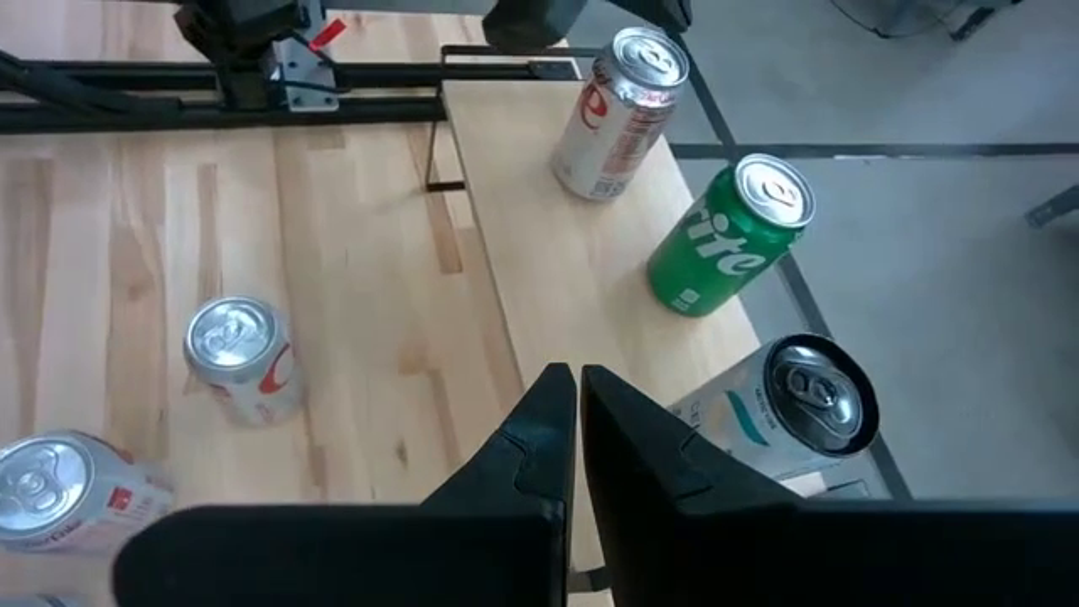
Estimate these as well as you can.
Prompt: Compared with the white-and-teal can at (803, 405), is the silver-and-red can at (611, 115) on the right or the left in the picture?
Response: left

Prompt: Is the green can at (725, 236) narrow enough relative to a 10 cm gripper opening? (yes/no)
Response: yes

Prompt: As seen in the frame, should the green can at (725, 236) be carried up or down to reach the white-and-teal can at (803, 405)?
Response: down

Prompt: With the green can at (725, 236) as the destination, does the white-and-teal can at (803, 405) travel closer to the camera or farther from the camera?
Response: farther

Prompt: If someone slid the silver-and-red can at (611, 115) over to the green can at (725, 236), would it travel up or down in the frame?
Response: down

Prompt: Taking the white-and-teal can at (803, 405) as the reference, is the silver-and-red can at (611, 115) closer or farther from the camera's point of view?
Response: farther

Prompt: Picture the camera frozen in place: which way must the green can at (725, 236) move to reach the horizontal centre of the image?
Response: left

